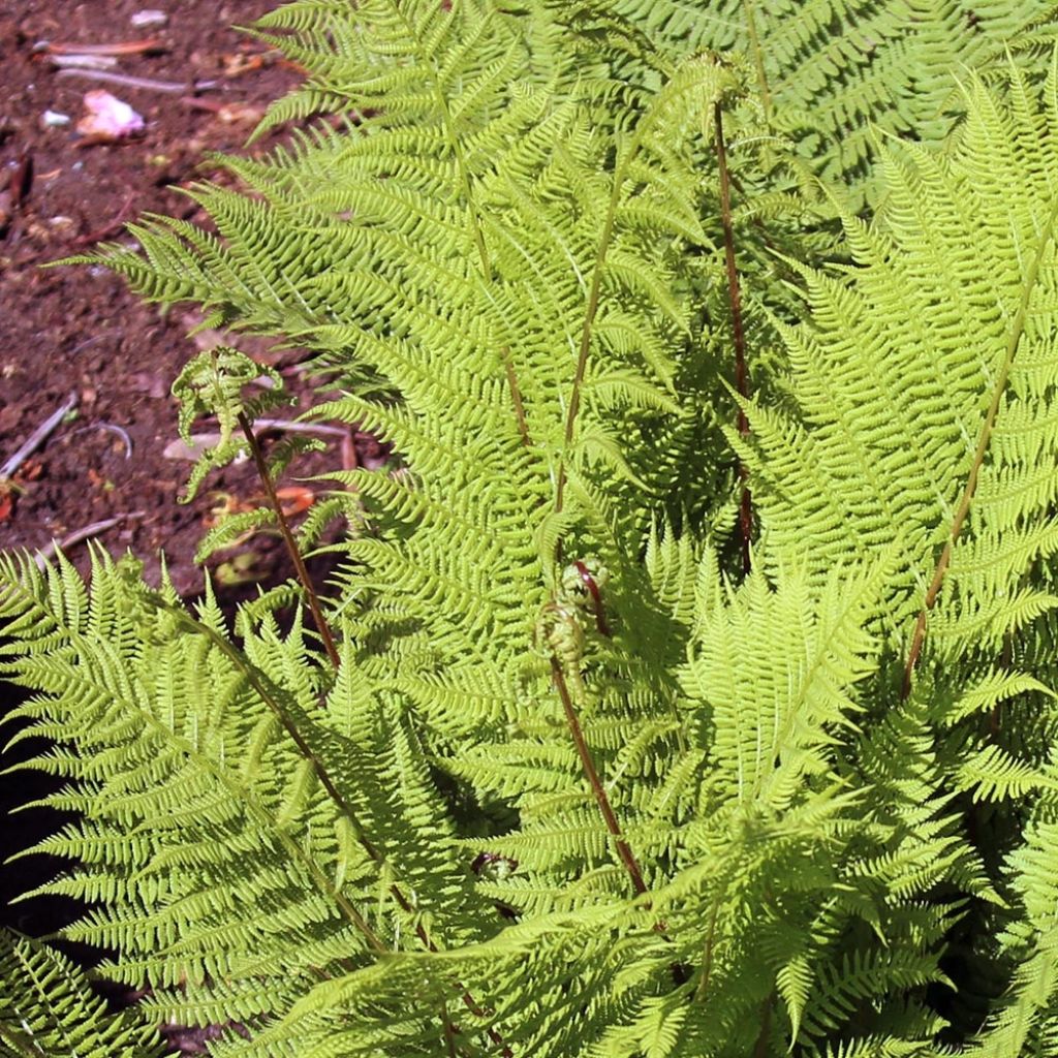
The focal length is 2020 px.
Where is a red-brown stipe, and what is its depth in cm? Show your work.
Location: (595, 597)
Endpoints: (579, 560), (609, 638)
Size in the image = sqrt((609 - 579)**2 + (638 - 560)**2) = 84 px
True size ~ 4.3 cm
Depth = focal length * true size / size in the image = 2020 * 4.3 / 84 = 103.4 cm
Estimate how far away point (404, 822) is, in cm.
121.6
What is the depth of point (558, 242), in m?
1.287
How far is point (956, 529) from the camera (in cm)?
121.5
